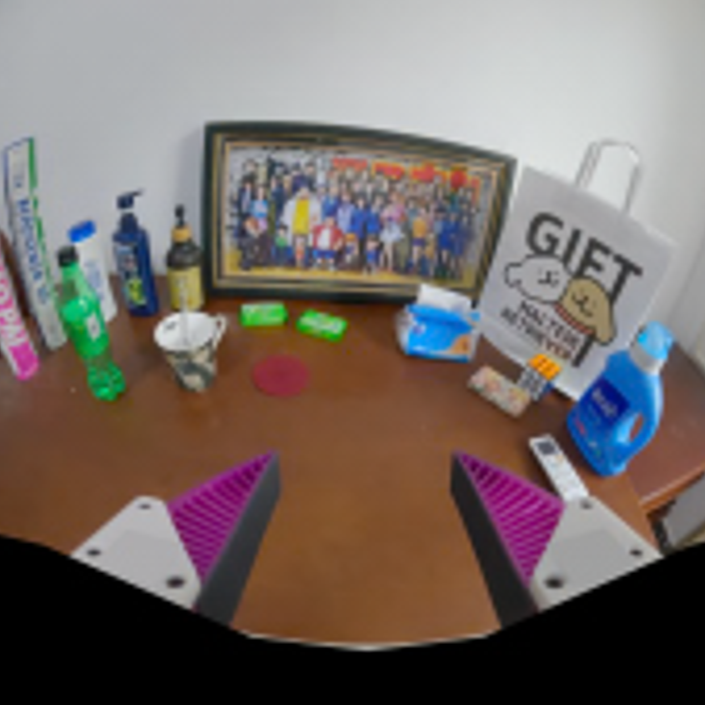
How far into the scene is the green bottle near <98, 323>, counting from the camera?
15.9 inches.
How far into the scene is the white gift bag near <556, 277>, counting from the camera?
21.7 inches.
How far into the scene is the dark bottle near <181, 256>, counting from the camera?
23.0 inches.
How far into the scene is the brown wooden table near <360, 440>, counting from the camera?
19.7 inches.
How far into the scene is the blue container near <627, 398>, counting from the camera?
16.4 inches.
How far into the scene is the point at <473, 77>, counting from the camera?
21.9 inches.
